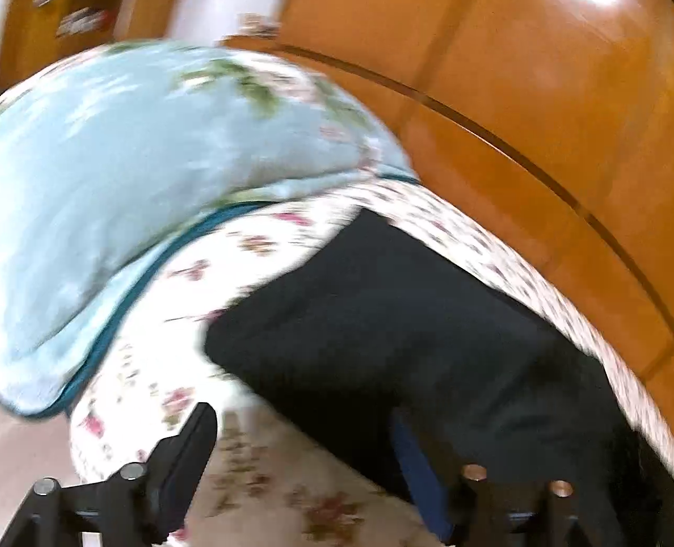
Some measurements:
For this image, is pixel x=382, y=513 less than 0.2 m away from the camera?
Yes.
What's the camera-distance offset of pixel x=300, y=235 beyond pixel x=420, y=445 in m?
~0.149 m.
Order pixel x=342, y=532 and pixel x=239, y=279 by distance to the camera: which is closest?
Pixel x=342, y=532.
What's the camera's distance to pixel x=138, y=319 in m?
~0.159 m.
Tell me how far into the scene pixel x=315, y=284 sits, measured from the camera. (Unit: m)
~0.179 m.
I want to know how far pixel x=138, y=319 is from pixel x=300, y=235. (Unit: m)
~0.125 m.
